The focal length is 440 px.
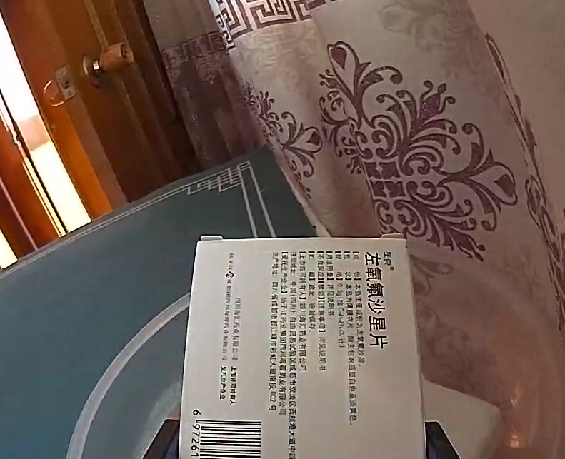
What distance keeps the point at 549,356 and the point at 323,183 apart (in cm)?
23.3

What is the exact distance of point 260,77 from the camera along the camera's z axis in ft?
1.05

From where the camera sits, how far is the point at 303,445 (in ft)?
0.32

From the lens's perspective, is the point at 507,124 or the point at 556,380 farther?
the point at 507,124

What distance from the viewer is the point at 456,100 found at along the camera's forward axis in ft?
0.60

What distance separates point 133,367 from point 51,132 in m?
1.74

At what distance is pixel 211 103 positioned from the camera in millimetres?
956

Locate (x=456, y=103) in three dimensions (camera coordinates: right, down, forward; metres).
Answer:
(0.077, -0.059, 0.183)

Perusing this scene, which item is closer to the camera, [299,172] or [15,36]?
[299,172]

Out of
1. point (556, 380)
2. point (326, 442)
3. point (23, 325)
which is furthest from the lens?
point (23, 325)

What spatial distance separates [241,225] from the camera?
1.330 ft

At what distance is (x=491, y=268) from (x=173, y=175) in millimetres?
812

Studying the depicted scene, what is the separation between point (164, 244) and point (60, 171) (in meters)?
1.43

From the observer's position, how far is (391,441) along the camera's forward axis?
0.312 feet

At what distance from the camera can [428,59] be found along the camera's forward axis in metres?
0.18

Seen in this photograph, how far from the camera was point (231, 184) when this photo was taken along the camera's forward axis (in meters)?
0.51

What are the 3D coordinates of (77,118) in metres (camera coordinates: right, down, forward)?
(-0.342, -0.200, 0.672)
